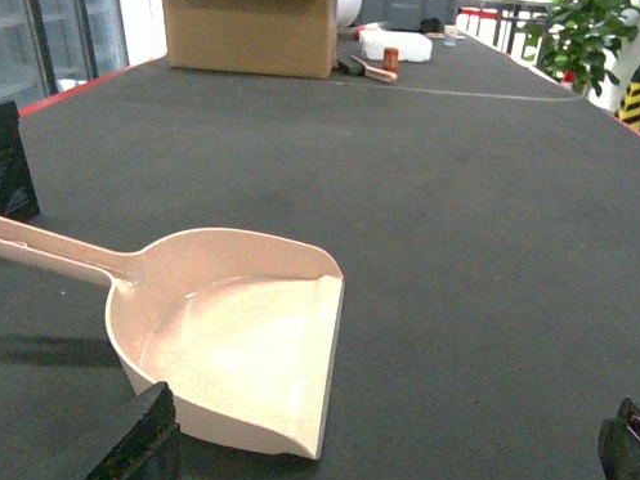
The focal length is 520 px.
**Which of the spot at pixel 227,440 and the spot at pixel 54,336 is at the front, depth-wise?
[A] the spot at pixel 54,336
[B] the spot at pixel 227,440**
B

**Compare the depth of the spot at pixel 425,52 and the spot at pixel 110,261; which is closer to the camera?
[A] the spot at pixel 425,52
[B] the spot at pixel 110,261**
B

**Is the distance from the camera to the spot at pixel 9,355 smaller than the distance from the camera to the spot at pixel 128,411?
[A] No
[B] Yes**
A

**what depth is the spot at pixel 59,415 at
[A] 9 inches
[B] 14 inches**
B

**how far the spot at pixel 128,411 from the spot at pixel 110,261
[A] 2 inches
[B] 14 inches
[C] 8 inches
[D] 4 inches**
B

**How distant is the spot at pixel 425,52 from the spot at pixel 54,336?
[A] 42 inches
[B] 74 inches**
B

